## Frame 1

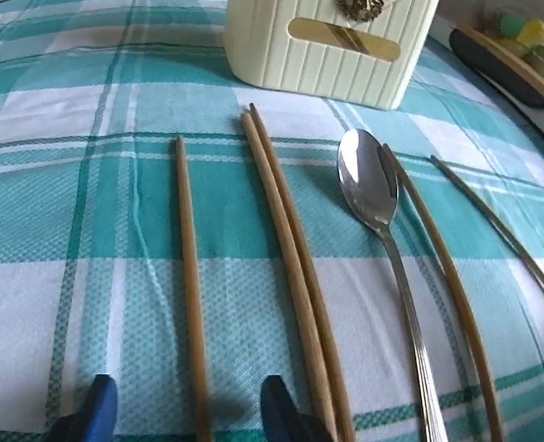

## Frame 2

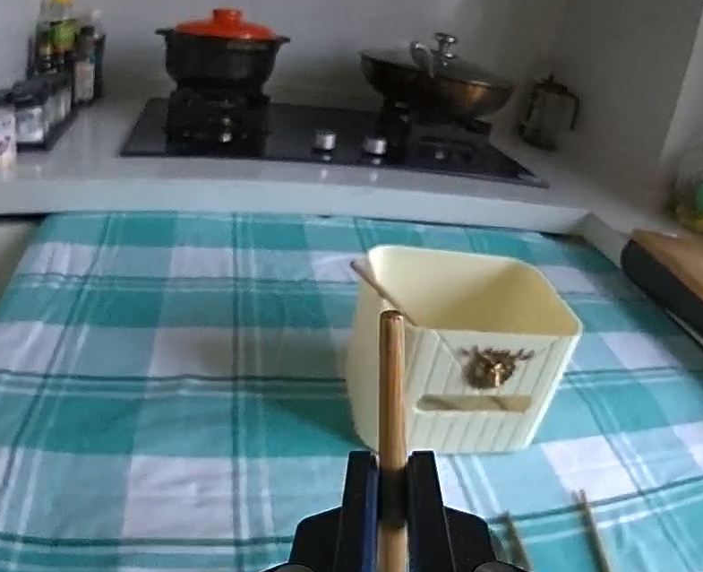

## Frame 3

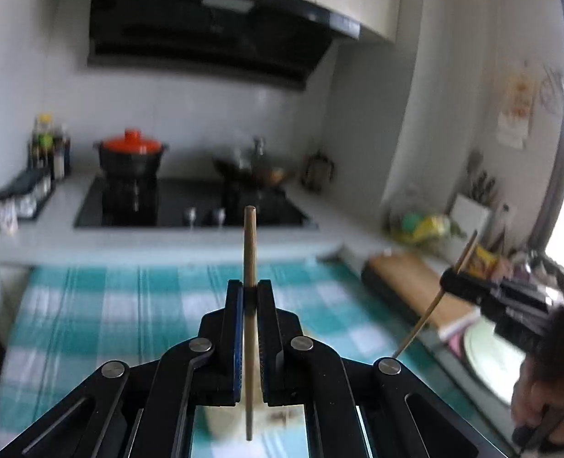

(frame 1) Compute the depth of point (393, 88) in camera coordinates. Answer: approx. 30.8 centimeters
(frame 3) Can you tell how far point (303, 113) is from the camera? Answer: approx. 124.8 centimeters
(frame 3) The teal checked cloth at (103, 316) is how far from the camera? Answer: approx. 45.8 centimeters
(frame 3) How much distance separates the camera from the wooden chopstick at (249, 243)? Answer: approx. 14.0 centimeters
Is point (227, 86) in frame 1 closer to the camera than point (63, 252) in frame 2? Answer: yes
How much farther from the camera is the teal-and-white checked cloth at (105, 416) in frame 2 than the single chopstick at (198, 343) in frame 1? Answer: 28.3 centimeters
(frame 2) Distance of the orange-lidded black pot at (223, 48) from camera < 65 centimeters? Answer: no
